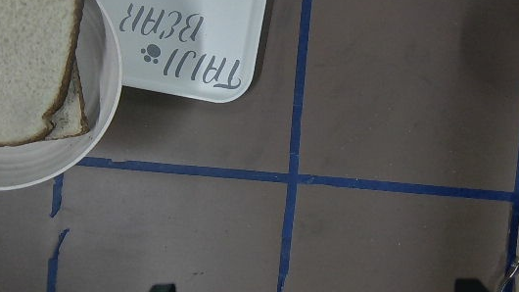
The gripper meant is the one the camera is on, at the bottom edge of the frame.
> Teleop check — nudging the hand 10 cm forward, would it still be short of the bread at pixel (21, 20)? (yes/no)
Yes
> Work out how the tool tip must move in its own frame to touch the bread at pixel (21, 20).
Left: 0.207 m, up: 0.118 m, forward: 0.196 m
